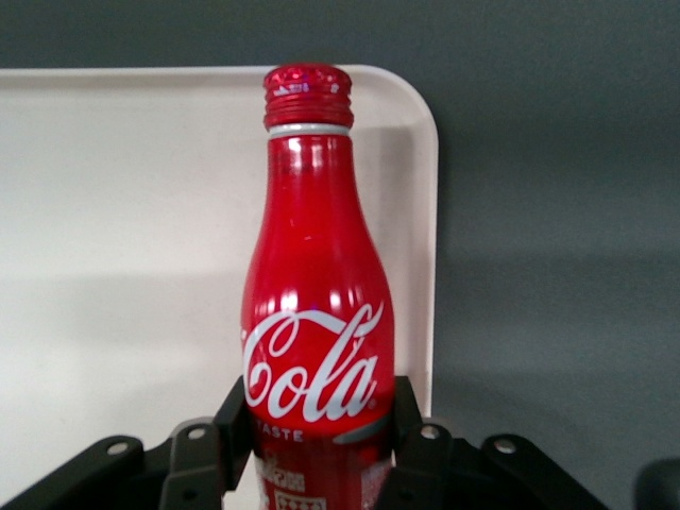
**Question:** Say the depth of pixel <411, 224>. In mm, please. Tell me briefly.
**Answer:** Roughly 187 millimetres.

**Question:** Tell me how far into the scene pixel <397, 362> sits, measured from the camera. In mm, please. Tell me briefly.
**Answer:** 191 millimetres or so.

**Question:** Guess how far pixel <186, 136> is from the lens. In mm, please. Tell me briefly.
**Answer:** It's roughly 192 millimetres from the lens.

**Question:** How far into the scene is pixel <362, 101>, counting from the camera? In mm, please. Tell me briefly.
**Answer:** Approximately 186 millimetres.

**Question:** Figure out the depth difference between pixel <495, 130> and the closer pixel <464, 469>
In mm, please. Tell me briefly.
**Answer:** That's about 89 millimetres.

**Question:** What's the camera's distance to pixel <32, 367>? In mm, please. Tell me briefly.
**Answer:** Roughly 200 millimetres from the viewpoint.

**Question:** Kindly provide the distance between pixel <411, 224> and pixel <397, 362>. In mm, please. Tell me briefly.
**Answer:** About 64 millimetres apart.

